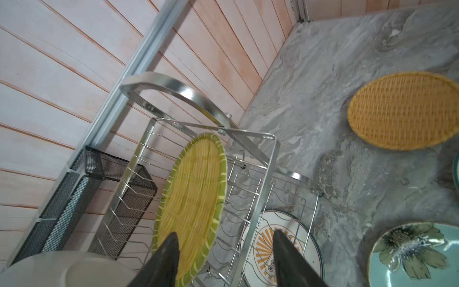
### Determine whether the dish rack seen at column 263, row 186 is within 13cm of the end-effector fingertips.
Yes

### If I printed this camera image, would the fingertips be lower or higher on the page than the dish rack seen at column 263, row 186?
Lower

